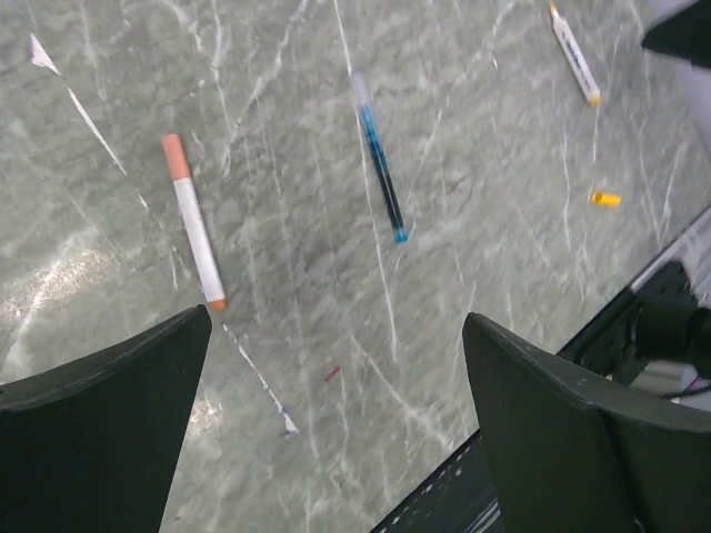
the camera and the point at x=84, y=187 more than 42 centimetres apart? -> No
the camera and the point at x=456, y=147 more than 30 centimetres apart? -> Yes
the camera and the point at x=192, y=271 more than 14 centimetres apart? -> Yes
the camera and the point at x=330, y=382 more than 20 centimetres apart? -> Yes
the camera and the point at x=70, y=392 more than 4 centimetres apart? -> Yes
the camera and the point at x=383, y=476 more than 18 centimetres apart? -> Yes
